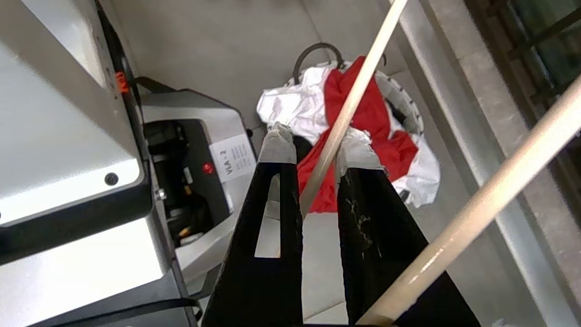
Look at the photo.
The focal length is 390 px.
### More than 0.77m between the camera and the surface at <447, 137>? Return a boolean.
True

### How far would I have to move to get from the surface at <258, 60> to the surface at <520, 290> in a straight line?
~1.078m

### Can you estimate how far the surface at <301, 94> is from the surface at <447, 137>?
0.581m or so.

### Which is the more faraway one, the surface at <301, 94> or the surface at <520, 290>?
The surface at <520, 290> is further.

